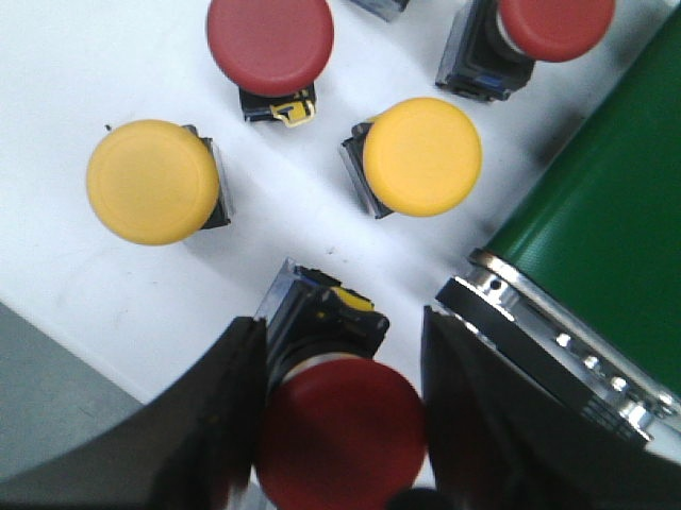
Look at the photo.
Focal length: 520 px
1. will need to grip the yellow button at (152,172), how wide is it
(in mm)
approximately 38mm
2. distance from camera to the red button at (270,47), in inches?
approximately 6.2in
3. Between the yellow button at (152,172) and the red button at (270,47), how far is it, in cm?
approximately 5.2cm
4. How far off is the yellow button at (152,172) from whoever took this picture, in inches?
approximately 6.2in
